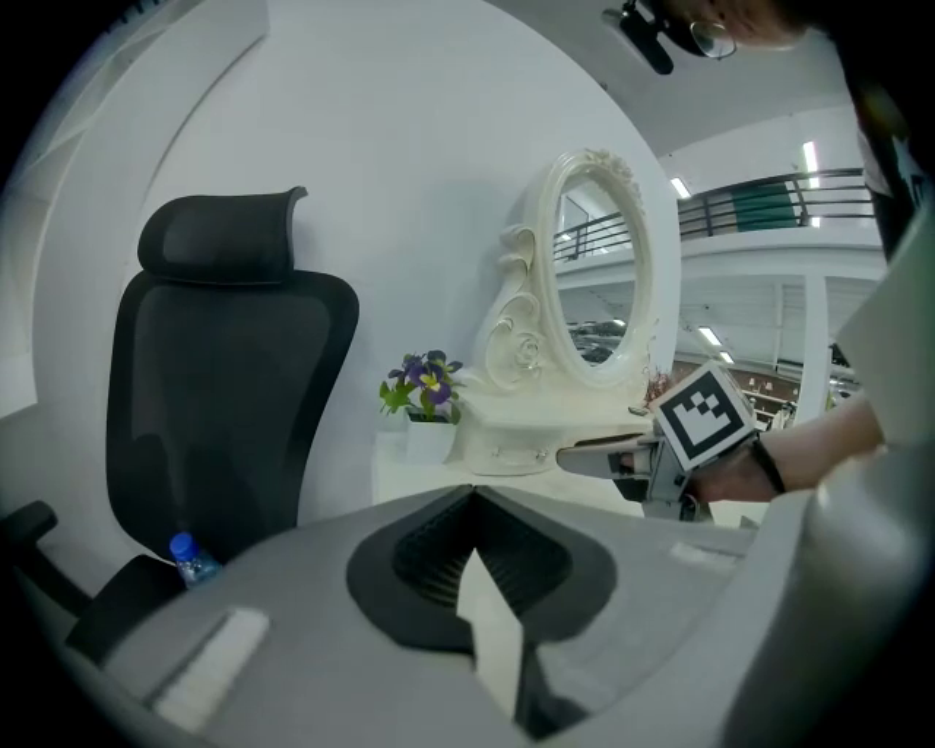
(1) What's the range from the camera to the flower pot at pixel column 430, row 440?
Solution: Looks like 28.4 cm.
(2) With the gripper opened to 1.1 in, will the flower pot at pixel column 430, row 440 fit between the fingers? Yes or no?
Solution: No
